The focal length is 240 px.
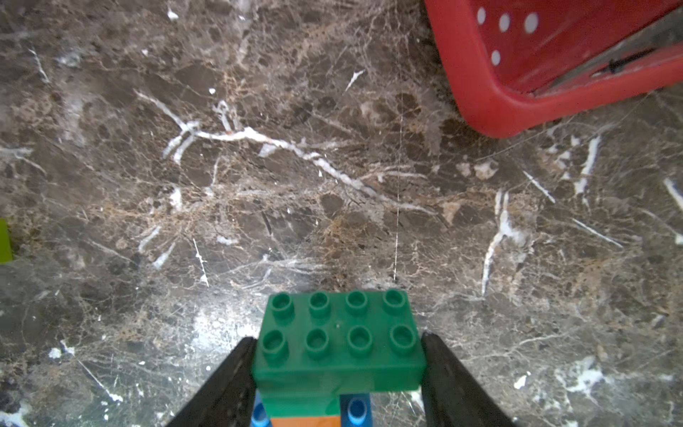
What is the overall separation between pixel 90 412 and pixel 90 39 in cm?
26.2

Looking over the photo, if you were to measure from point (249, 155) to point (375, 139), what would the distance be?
0.092 metres

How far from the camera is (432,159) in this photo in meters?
0.171

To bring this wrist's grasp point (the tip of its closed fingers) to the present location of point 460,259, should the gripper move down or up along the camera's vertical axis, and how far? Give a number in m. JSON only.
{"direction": "up", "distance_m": 0.019}

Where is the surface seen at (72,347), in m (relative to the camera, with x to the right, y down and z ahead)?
(-0.206, 0.097, 0.184)

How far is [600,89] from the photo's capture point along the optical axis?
127mm

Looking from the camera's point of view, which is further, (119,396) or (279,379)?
(119,396)

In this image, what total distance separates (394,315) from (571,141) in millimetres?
181

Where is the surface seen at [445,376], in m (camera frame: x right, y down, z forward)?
(0.033, 0.048, 0.074)

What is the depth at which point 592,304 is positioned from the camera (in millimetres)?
173

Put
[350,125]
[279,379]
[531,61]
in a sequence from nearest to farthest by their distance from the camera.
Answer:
1. [279,379]
2. [531,61]
3. [350,125]

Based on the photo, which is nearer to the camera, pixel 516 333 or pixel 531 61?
pixel 531 61

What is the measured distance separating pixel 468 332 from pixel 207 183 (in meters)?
0.217

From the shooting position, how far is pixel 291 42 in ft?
0.557

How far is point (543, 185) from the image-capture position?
17.0cm

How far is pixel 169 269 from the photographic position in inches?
7.05

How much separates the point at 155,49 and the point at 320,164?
14.2 cm

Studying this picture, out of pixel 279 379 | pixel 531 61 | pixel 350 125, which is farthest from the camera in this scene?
pixel 350 125

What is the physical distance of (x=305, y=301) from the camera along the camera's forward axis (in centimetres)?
9.9

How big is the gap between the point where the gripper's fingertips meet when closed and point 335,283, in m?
0.082

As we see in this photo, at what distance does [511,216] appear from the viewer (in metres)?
0.172

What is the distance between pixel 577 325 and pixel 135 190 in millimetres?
337

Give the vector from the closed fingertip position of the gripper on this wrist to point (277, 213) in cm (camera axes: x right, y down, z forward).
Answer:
(-4.7, -5.0, 8.0)

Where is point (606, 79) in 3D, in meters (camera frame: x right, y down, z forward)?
(0.138, -0.065, 0.124)

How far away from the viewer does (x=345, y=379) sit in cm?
8.3

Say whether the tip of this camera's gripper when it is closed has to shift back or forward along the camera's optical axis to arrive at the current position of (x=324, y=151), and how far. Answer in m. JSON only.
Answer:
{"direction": "forward", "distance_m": 0.077}

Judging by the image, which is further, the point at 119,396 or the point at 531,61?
the point at 119,396
